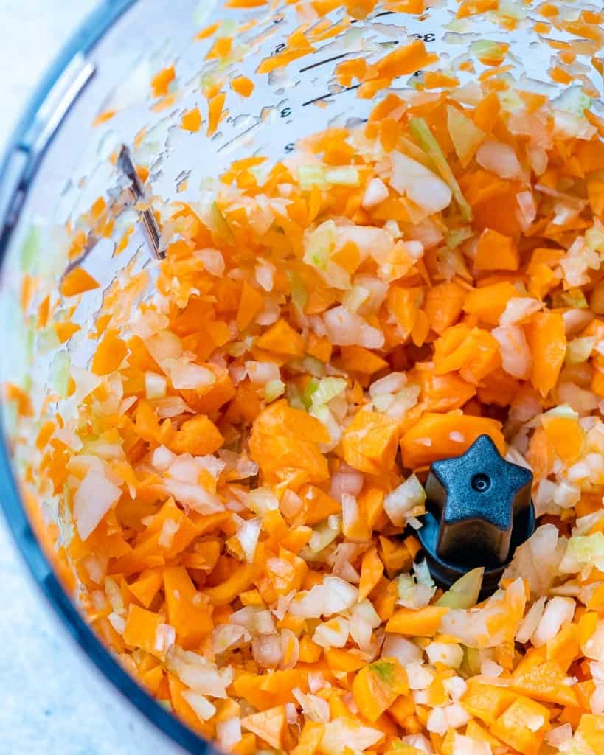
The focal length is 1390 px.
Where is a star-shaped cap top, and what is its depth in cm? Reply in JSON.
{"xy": [477, 504], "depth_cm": 29.6}
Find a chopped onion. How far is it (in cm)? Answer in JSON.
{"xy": [93, 501], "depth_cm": 28.7}
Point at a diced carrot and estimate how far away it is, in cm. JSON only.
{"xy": [445, 437], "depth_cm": 31.3}
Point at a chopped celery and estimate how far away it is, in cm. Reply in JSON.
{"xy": [439, 161], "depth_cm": 31.6}
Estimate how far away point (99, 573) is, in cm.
28.8
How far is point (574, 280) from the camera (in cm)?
31.9
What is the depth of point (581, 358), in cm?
31.9
